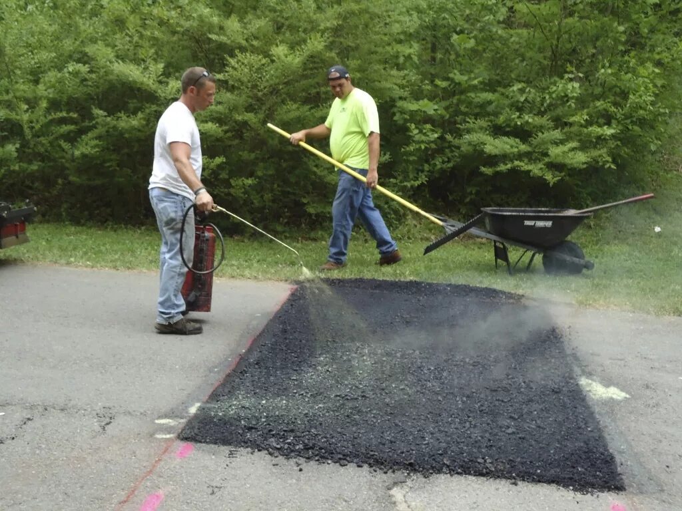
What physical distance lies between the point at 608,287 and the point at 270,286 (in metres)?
3.36

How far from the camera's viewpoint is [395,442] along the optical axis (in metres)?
3.79

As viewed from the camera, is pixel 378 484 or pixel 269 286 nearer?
pixel 378 484

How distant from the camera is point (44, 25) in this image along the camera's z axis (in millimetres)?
10539

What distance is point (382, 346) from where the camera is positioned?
5387 mm

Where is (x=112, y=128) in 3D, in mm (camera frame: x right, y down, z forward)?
(-3086, -1711, 10172)

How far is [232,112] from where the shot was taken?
966 cm

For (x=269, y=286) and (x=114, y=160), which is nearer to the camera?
(x=269, y=286)

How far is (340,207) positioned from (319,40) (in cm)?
259

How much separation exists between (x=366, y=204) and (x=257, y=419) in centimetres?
443

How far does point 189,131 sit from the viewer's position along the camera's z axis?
532 centimetres

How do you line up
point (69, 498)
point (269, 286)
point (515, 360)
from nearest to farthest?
1. point (69, 498)
2. point (515, 360)
3. point (269, 286)

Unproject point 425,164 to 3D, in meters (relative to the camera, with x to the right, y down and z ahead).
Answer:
(1.25, -1.34, 11.09)

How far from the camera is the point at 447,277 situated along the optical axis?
7824 mm

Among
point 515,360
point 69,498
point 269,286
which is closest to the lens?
point 69,498

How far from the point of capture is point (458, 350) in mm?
5348

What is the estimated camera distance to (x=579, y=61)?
11.2 m

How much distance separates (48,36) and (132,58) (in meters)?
1.43

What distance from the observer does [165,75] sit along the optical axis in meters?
10.3

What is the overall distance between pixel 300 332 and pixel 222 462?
6.98 feet

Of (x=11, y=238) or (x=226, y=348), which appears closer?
(x=226, y=348)

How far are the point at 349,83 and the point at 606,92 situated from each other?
469 cm

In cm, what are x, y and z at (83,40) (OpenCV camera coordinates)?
(-366, -305, 1073)
